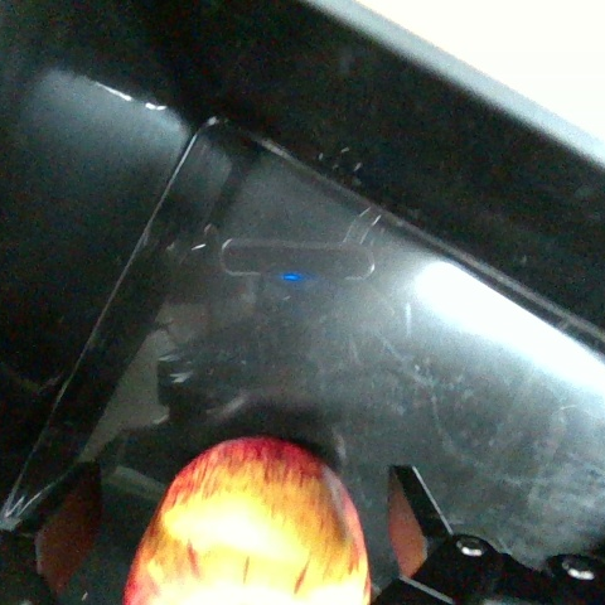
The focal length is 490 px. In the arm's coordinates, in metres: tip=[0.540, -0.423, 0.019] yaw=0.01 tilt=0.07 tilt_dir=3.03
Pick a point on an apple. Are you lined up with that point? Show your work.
Apple: pixel (247, 531)
Spot straight below the gripper: (250, 471)
Offset right in the picture ≈ 0.008 m
Offset up in the picture ≈ 0.014 m, ignoring height (the point only appears below the landing spot because of the viewpoint)
Picture right, in the arm's axes = (cos(yaw), sin(yaw)) = (cos(0.01), sin(0.01)) = (1.000, 0.010)
Picture up, in the arm's axes = (-sin(yaw), cos(yaw)) = (-0.010, 1.000)
Move = offset right × picture right + offset up × picture up = 0.008 × (1.000, 0.010) + 0.014 × (-0.010, 1.000) = (0.008, 0.014) m
Goal = tip + move = (0.540, -0.423) + (0.008, 0.014) = (0.548, -0.409) m
Distance to move = √(0.008² + 0.014²) = 0.016 m
Lined up (within 0.02 m)? 0.016 < 0.02, so yes
